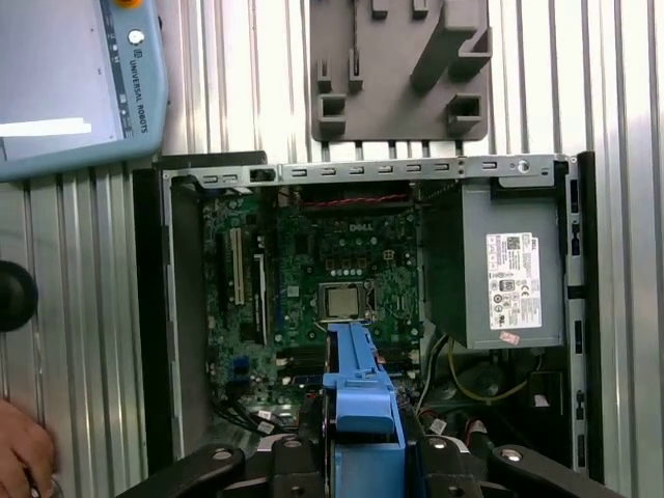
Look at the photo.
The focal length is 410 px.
Operator: Find the depth of the spot at pixel column 11, row 196. Report lengths in mm.
Robot: 481 millimeters
Operator: In terms of distance from the camera, by what margin does the spot at pixel column 385, row 68 exceed the blue carrier bracket at column 362, row 389, in mm?
Robot: 334 millimeters
Operator: I'd like to know which is nearer the camera: the control pendant at column 72, row 83 or the grey power supply at column 499, row 259.
Robot: The grey power supply
Operator: How far would I have to move to get from the spot at pixel column 588, row 324 to the spot at pixel column 149, row 395 in a straight line, in mm?
Robot: 348 millimeters
Operator: Estimate depth: the motherboard at column 343, row 259. Report lengths in mm.
Robot: 464 millimeters
Operator: Tell me the distance from the viewpoint to the spot at pixel column 149, row 395. Report lengths in mm.
Robot: 315 millimeters
Operator: What's the additional depth of the spot at pixel column 588, row 324 compared with the spot at pixel column 266, row 476, in mm?
Robot: 217 millimeters
